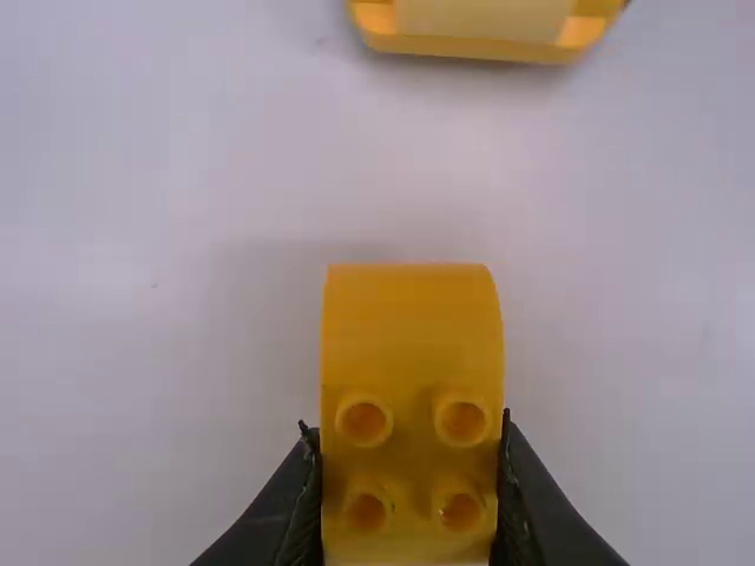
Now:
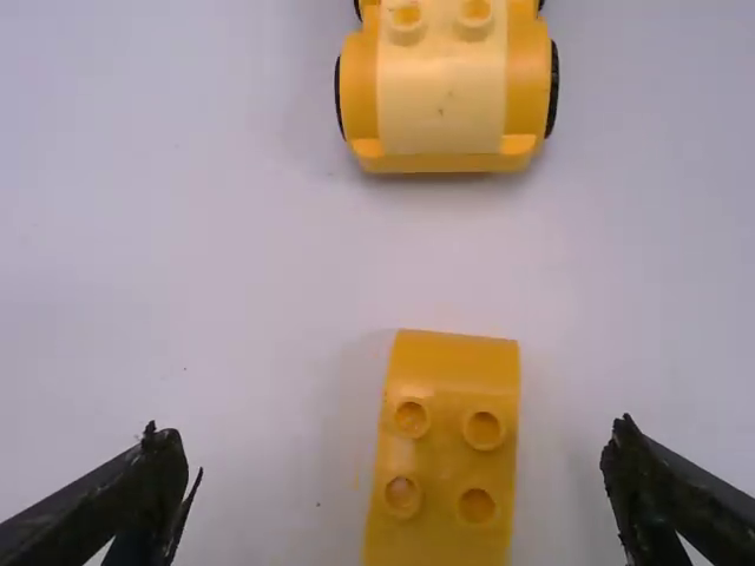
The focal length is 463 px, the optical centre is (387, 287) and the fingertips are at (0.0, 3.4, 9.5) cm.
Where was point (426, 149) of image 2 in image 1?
[455, 29]
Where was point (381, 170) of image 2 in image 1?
[388, 49]
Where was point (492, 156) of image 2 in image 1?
[543, 46]
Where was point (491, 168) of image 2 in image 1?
[535, 58]
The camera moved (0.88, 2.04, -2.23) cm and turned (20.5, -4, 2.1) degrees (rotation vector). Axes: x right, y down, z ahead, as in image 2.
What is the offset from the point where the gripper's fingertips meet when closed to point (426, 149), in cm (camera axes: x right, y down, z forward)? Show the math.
Same point in image 1: (455, 29)
Lens distortion: small
With the camera's turn undone = (455, 29) rotated by (-20.5, 4, -2.1) degrees = (473, 213)
Shift in y = 213 - 149 = 64 px
Pixels from centre = 213 - 287 = -74 px
Depth = (focal length × move down - pixels from centre × move ahead) / shift = (463 × 2.04 - (-74) × (-2.23)) / 64 = (944.52 - 165.02) / 64 = 779.5 / 64 = 12.2 cm
Right of the camera = (x - centre x) × depth / focal length = (426 - 387) × 12.2 / 463 = 1.0 cm
Down from the camera = (y - centre y) × depth / focal length = (149 - 287) × 12.2 / 463 = -3.6 cm
From the fingertips = (right, down, depth) - fingertips = (1.0, -3.6, 12.2) - (0.0, 3.4, 9.5) = (1.0, -7.0, 2.7) cm
Is that point where the fingertips would close? no
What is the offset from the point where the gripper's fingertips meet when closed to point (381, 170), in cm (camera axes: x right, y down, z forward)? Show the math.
Same point in image 1: (388, 49)
Lens distortion: small
With the camera's turn undone = (388, 49) rotated by (-20.5, 4, -2.1) degrees = (414, 232)
Shift in y = 232 - 170 = 62 px
Pixels from centre = 232 - 287 = -55 px
Depth = (focal length × move down - pixels from centre × move ahead) / shift = (463 × 2.04 - (-55) × (-2.23)) / 62 = (944.52 - 122.65) / 62 = 821.87 / 62 = 13.3 cm
Right of the camera = (x - centre x) × depth / focal length = (381 - 387) × 13.3 / 463 = -0.2 cm
Down from the camera = (y - centre y) × depth / focal length = (170 - 287) × 13.3 / 463 = -3.4 cm
From the fingertips = (right, down, depth) - fingertips = (-0.2, -3.4, 13.3) - (0.0, 3.4, 9.5) = (-0.2, -6.8, 3.8) cm
Is that point where the fingertips would close? no
